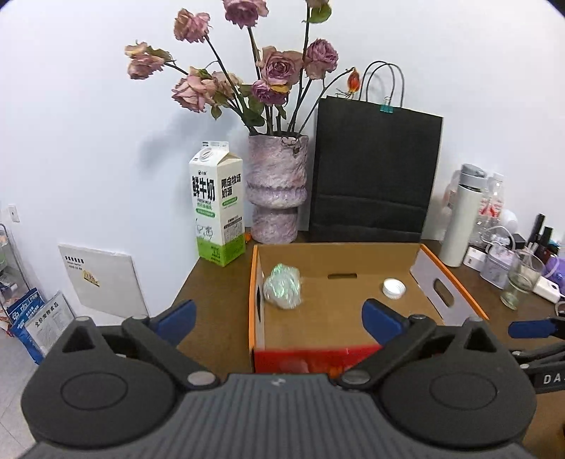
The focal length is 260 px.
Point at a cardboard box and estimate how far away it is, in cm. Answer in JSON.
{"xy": [322, 335], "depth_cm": 35.9}
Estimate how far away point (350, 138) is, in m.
0.476
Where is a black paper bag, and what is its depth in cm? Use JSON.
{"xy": [375, 160], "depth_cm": 48.6}
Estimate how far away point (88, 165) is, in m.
0.654
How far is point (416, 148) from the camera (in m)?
0.458
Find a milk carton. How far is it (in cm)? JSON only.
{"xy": [216, 171], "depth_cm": 41.7}
